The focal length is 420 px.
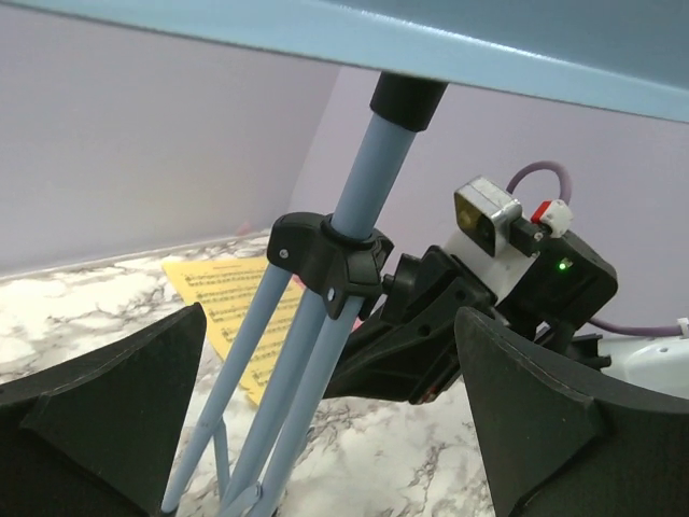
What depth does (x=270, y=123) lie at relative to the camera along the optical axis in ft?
2.38

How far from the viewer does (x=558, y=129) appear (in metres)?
0.60

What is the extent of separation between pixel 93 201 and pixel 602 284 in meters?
0.59

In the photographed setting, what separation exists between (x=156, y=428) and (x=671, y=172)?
65.6 centimetres

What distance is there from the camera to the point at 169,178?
0.63 m

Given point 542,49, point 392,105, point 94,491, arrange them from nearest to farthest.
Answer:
1. point 94,491
2. point 542,49
3. point 392,105

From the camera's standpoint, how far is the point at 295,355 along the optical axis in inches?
8.73

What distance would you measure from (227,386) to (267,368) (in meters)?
0.30

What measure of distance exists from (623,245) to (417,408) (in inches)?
14.65

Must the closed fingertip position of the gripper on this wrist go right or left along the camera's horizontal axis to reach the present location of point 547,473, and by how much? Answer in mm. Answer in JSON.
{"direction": "right", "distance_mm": 46}

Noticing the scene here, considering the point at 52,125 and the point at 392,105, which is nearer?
the point at 392,105

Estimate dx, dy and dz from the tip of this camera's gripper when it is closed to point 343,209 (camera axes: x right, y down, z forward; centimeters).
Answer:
(0.5, -4.2, 3.5)

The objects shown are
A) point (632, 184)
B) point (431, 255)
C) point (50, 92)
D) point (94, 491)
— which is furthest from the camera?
point (632, 184)

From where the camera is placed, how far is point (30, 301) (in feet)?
1.63

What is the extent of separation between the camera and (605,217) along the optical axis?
59.2cm

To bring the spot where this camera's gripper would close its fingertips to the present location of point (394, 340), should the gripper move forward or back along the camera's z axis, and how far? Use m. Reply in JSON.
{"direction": "forward", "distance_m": 0.128}

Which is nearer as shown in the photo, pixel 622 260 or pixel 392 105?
pixel 392 105

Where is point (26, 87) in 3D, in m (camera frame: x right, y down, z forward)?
(-0.330, -0.181, 0.429)

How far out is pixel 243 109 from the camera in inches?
26.02

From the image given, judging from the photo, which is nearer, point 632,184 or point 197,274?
point 632,184

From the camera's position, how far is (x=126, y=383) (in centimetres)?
9.7

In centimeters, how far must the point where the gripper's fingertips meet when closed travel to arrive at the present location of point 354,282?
3.2

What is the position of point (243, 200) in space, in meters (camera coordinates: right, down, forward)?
(-0.195, -0.118, 0.789)

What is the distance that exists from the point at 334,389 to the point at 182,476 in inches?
5.91

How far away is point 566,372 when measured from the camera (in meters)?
0.09

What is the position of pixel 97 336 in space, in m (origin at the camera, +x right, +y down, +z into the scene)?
(-0.295, 0.086, 0.493)

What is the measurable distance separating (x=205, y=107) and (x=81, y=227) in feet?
0.78
